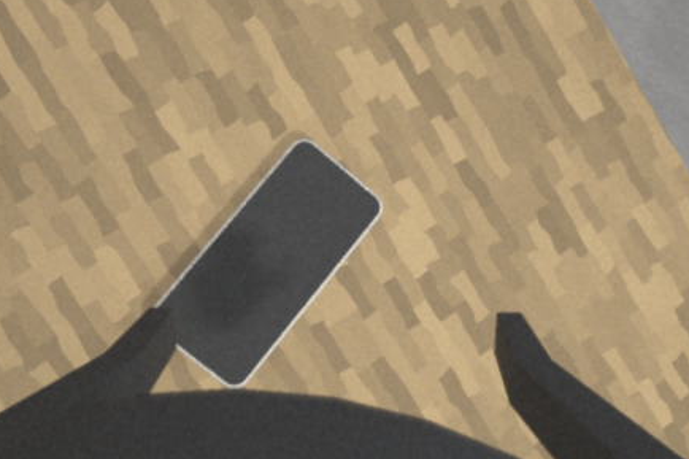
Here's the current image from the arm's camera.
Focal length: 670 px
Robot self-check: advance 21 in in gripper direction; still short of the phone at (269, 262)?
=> No
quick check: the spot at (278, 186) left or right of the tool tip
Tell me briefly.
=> My answer: left.
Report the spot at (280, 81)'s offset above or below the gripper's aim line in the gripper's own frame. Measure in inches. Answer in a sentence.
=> Moving 0.4 in up aligns it.
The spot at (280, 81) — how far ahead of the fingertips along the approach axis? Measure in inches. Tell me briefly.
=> 11.9 in in the pointing direction.
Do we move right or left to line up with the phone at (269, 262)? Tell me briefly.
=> Left for the phone at (269, 262).
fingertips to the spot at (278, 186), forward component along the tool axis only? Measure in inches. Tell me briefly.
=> 10.7 in along the approach axis.
